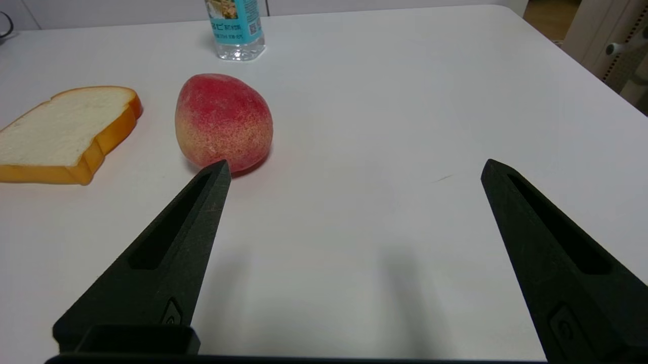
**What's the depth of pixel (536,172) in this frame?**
27.7 cm.

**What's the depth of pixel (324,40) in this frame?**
49.0 cm.

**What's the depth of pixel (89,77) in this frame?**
44.6 cm.

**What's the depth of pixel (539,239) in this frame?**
9.8 cm.

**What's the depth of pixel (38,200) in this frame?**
27.7 cm.

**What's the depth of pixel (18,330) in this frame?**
20.0 cm.

